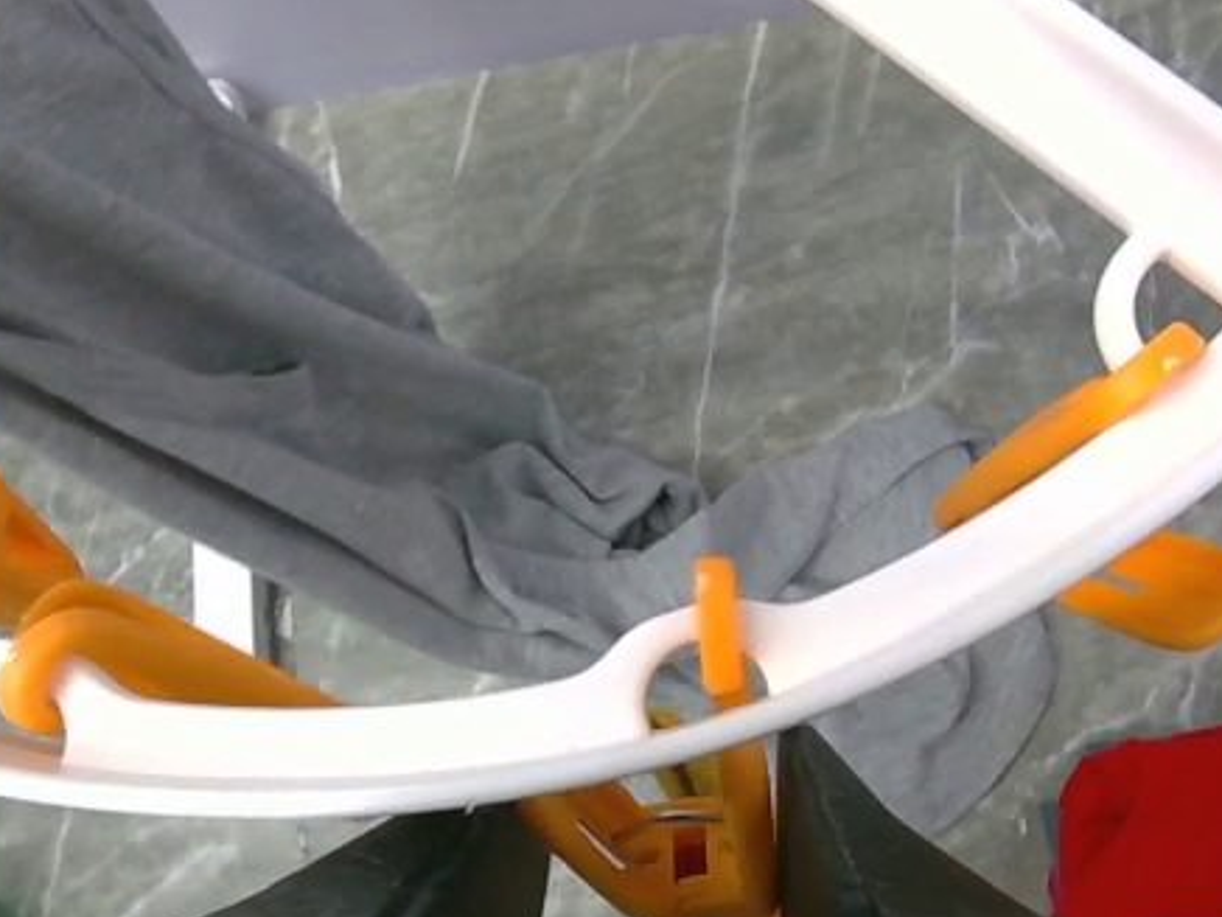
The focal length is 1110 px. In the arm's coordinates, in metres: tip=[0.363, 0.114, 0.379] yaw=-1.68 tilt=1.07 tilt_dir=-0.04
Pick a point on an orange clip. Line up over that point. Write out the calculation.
Orange clip: pixel (1178, 590)
Spot straight below the gripper: (660, 747)
Error right in the image ~ 0.062 m
Error up in the image ~ 0.015 m
Image right, in the arm's axes = (cos(yaw), sin(yaw)) = (cos(-1.68), sin(-1.68)) = (-0.109, -0.994)
Image up, in the arm's axes = (-sin(yaw), cos(yaw)) = (0.994, -0.109)
Move = error right * image right + error up * image up = 0.062 * (-0.109, -0.994) + 0.015 * (0.994, -0.109) = (0.008, -0.063) m
Target = tip + move = (0.363, 0.114) + (0.008, -0.063) = (0.371, 0.051) m
Distance to move = sqrt(0.008**2 + (-0.063)**2) = 0.064 m
Lined up to begin with (within 0.02 m)? 0.064 >= 0.02, so no
